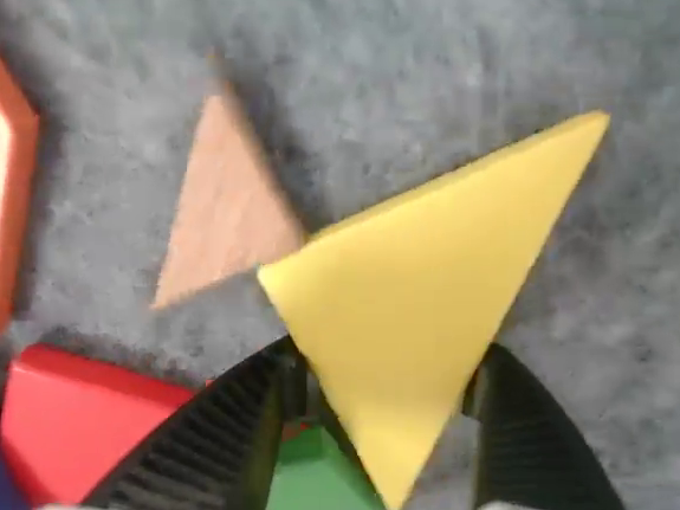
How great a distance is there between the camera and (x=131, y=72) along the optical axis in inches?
3.83

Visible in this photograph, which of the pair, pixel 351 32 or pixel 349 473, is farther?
pixel 349 473

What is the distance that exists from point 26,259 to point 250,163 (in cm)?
5.5

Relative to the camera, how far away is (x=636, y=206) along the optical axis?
0.354 feet

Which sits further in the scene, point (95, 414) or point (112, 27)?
point (95, 414)

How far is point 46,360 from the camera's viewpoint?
0.381ft

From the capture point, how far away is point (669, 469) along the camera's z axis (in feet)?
0.447

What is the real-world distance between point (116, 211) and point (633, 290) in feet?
0.358

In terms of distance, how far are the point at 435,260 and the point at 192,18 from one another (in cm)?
6.1

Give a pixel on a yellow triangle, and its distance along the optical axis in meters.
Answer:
[421,295], 0.104 meters

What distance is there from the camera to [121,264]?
0.113m

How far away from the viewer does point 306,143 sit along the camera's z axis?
102 mm

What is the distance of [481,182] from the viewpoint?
9.8cm

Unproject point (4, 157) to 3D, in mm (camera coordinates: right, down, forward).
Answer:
(-59, -17, 94)

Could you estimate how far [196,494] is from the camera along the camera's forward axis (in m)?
0.080

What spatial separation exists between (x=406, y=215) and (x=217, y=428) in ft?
0.165

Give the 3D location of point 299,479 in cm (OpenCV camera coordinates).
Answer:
(-0.9, 4.9, 11.7)

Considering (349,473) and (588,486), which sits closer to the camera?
(588,486)

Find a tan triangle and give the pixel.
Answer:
[226,208]

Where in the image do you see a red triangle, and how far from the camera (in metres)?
[79, 421], 0.117 metres
